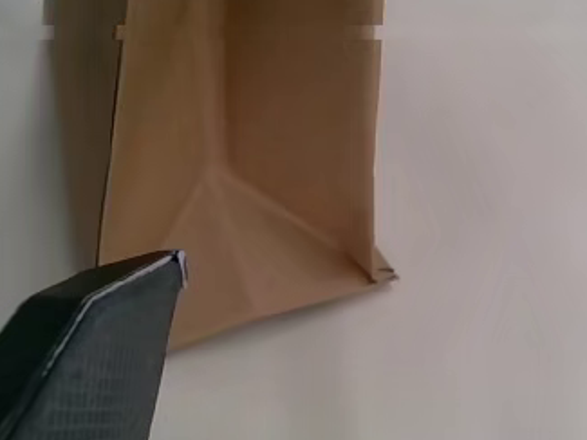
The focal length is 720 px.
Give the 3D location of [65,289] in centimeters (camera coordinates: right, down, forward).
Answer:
(-2.5, 0.8, 8.2)

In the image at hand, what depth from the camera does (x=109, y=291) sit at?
0.263 ft

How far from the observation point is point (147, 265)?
9.3 centimetres

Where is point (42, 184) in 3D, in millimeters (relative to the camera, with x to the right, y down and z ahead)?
(-90, -13, 271)

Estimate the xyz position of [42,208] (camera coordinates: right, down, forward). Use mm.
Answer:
(-87, -4, 262)

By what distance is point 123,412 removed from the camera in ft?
0.273

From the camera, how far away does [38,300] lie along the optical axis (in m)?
0.079

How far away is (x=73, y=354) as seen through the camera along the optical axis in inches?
2.80

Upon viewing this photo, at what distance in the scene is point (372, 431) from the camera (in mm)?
205

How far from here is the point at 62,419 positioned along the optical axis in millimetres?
68

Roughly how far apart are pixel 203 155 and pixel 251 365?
0.075m

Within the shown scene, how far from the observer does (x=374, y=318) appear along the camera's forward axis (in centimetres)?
23.3

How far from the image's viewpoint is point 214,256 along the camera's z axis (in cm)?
23.9
